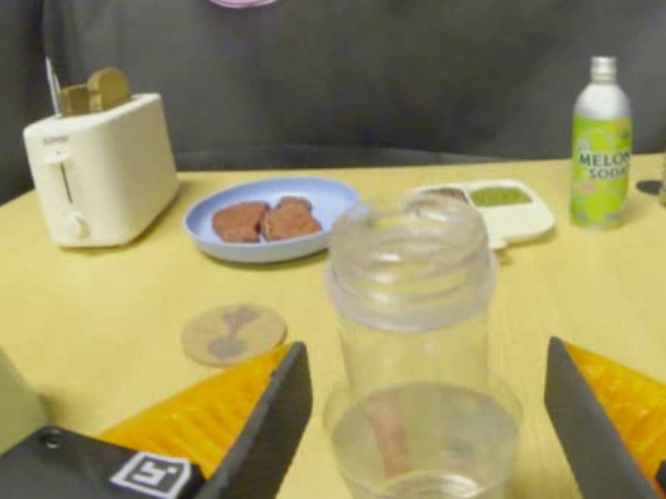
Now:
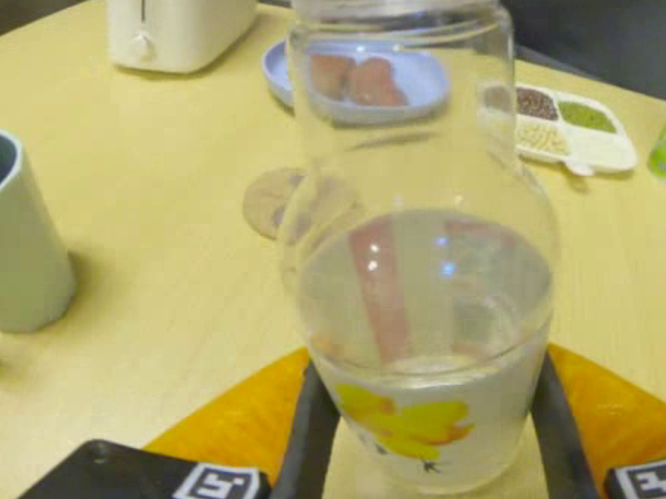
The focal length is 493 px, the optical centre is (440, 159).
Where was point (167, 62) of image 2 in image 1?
[102, 236]
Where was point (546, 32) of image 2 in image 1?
[455, 132]
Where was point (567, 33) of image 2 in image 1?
[474, 126]
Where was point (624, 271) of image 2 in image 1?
[564, 325]
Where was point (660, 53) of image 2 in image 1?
[567, 114]
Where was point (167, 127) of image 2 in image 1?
[112, 288]
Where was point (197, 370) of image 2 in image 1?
hidden
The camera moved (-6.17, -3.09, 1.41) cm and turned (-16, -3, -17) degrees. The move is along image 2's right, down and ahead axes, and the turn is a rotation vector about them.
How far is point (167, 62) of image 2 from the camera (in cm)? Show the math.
In image 1: (102, 236)
Lens distortion: too large to triangulate
Estimated depth ≈ 47.4 cm
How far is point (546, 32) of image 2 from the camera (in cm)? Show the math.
In image 1: (455, 132)
Lens distortion: too large to triangulate
Estimated depth ≈ 81.6 cm
